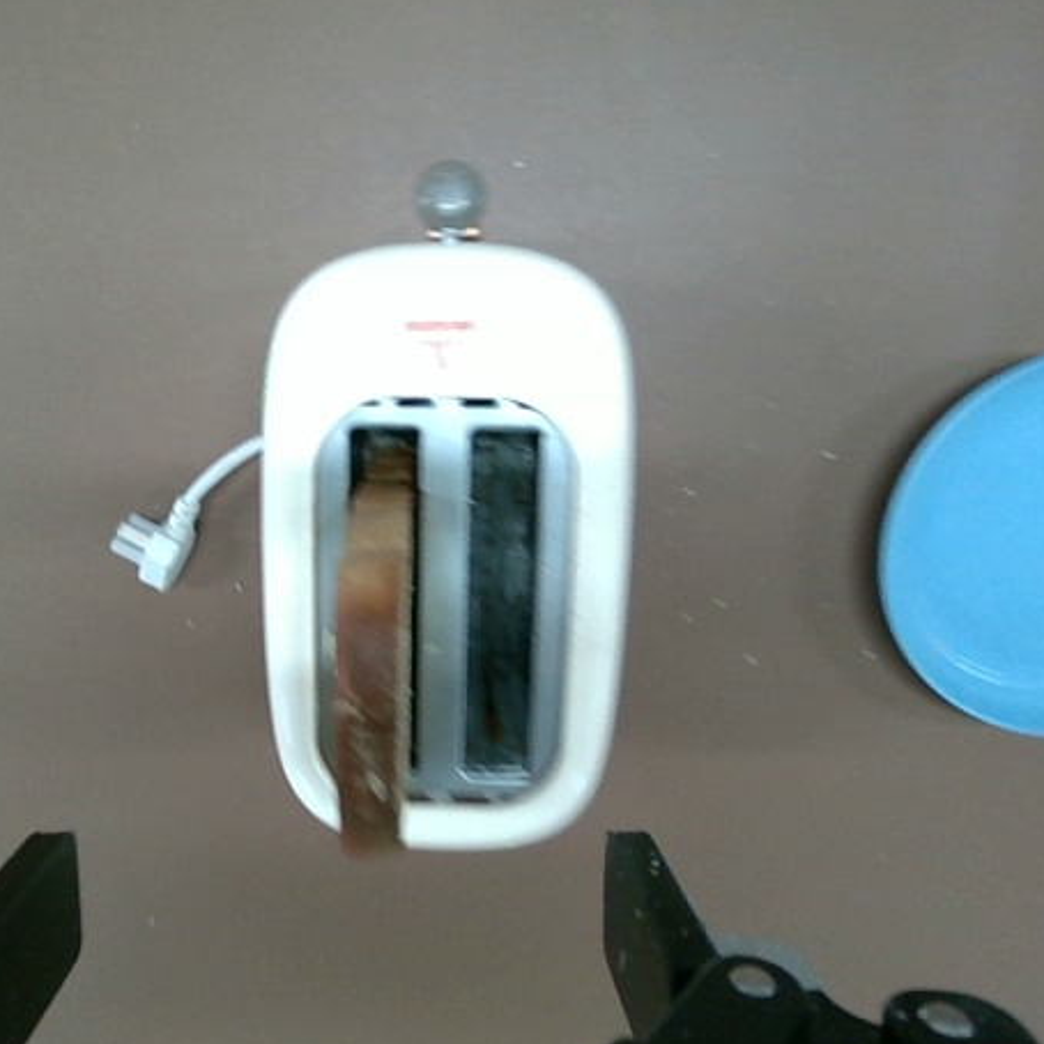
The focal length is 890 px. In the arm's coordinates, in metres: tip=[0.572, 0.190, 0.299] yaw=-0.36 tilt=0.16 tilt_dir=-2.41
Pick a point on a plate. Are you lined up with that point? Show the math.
Plate: at (1003, 543)
Spot straight below the gripper: (384, 673)
Offset right in the picture ≈ 0.296 m
Offset up in the picture ≈ -0.028 m (as if seen from straight overhead; perspective puts the point's pixel above the landing spot)
Picture right, in the arm's axes = (cos(yaw), sin(yaw)) = (cos(-0.36), sin(-0.36)) = (0.936, -0.352)
Picture up, in the arm's axes = (-sin(yaw), cos(yaw)) = (0.352, 0.936)
Move = offset right * picture right + offset up * picture up = 0.296 * (0.936, -0.352) + (-0.028) * (0.352, 0.936) = (0.267, -0.130) m
Goal = tip + move = (0.572, 0.190) + (0.267, -0.130) = (0.839, 0.060) m
Length of the move = sqrt(0.267^2 + (-0.130)^2) = 0.297 m
Lined up (within 0.02 m)? 0.297 >= 0.02, so no
